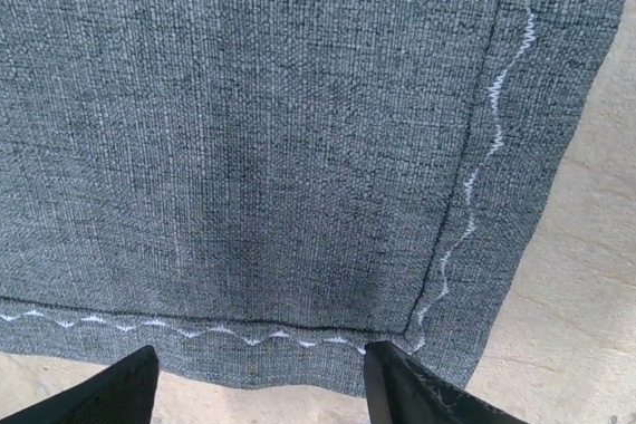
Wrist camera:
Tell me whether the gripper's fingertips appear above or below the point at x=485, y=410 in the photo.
Above
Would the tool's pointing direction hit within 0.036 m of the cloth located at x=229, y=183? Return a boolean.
False
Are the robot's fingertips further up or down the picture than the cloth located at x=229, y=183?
Down
